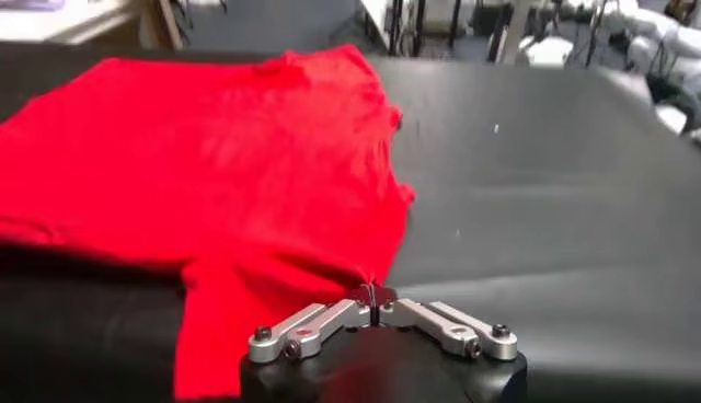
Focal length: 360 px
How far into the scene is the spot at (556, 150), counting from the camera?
~38.9 cm

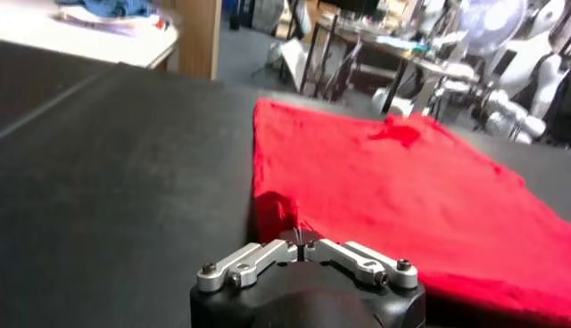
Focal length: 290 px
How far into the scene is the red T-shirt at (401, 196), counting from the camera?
~39.5 cm

